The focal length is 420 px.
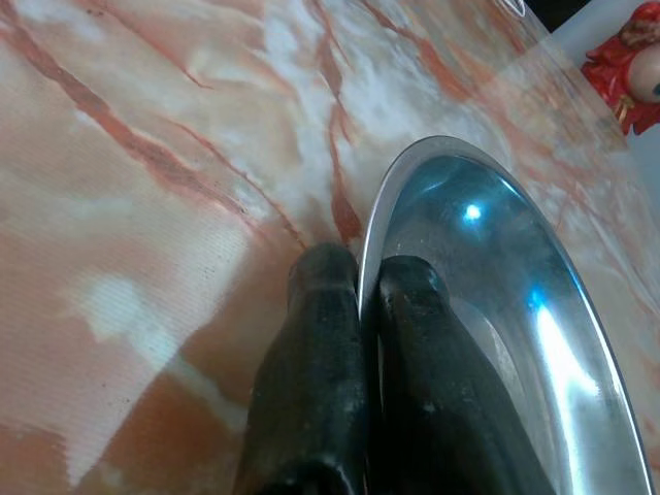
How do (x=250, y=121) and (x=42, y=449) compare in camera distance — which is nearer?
(x=42, y=449)

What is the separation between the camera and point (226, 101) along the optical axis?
0.162m

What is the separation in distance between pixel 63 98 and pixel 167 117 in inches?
1.19

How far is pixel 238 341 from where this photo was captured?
12.1 cm

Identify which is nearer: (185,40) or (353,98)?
(185,40)

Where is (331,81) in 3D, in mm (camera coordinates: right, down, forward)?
(-2, -85, 214)

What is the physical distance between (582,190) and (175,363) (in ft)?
1.427

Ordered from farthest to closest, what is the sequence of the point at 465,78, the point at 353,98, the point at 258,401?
the point at 465,78 > the point at 353,98 > the point at 258,401

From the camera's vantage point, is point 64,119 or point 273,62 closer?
point 64,119

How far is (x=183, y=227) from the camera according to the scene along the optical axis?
126 millimetres

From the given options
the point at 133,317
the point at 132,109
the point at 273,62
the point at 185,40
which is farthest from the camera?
the point at 273,62

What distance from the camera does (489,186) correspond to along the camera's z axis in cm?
18.4

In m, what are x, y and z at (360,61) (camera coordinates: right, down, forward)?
(0.014, -0.108, 0.243)

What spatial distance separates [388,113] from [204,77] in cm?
11.1

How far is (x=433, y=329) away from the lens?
0.070m

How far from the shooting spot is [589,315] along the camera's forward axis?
211 millimetres

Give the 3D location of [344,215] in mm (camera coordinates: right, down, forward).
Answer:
(4, -13, 175)

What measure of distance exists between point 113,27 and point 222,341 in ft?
0.379

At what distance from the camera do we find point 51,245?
102 mm

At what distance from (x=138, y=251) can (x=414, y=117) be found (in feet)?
0.626

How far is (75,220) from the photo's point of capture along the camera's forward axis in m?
0.108

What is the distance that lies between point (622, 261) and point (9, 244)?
0.469 m

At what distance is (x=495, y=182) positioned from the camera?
0.602 ft
